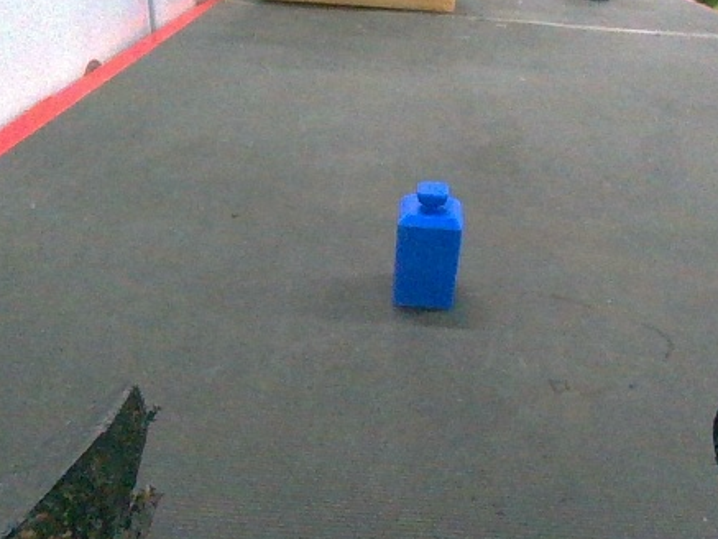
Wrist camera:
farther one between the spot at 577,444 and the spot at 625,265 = spot at 625,265
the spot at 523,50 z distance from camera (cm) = 125.1
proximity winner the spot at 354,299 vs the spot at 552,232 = spot at 354,299
